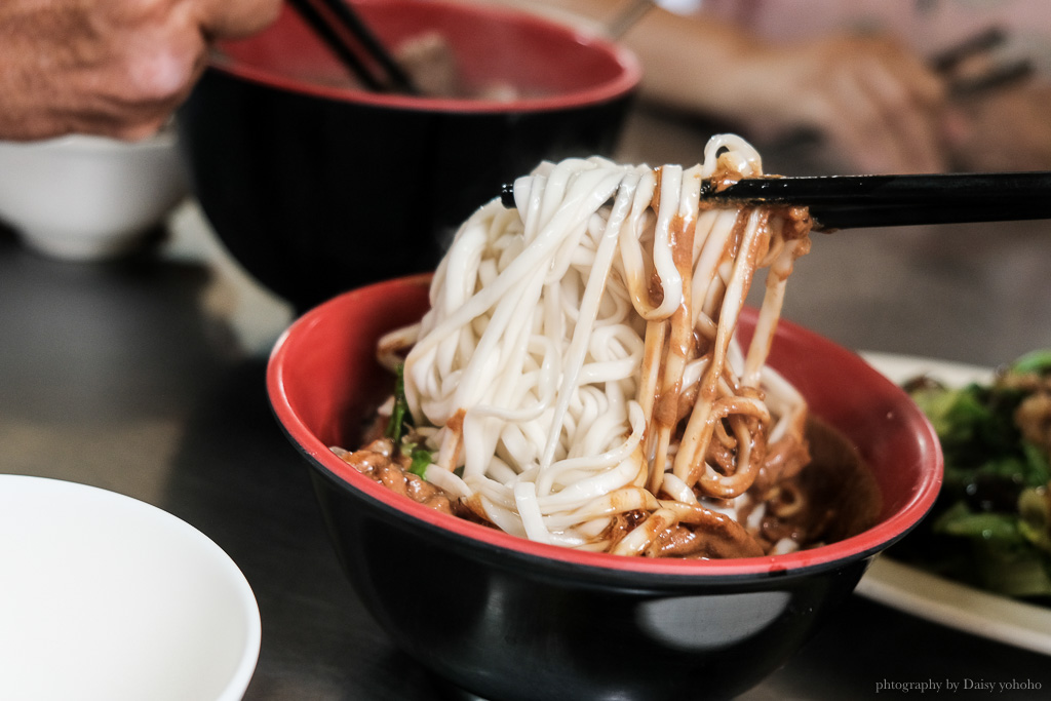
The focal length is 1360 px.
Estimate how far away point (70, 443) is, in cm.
48.7
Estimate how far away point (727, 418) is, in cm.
41.2
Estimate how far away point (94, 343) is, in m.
0.555
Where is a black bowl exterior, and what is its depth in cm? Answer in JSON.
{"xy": [357, 178], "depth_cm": 49.6}
